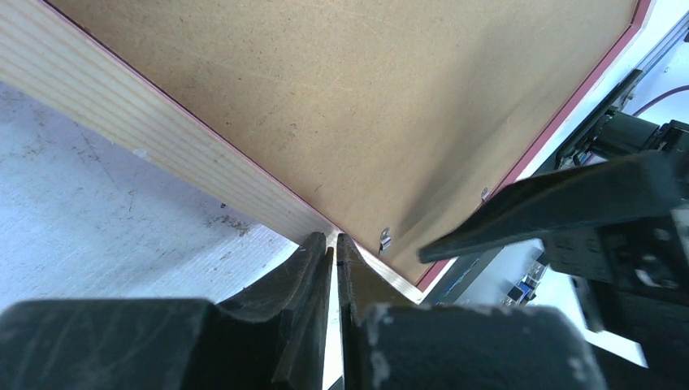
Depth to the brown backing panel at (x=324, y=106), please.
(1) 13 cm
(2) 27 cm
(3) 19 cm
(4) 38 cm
(1)
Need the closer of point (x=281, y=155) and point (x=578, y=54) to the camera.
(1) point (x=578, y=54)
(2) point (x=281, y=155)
(2)
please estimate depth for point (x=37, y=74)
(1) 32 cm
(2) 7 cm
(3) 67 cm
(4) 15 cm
(2)
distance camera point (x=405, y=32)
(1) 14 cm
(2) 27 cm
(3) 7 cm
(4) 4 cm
(1)
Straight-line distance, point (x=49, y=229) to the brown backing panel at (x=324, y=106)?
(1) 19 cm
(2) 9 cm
(2)
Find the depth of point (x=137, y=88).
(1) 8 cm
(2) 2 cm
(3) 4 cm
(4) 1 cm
(1)
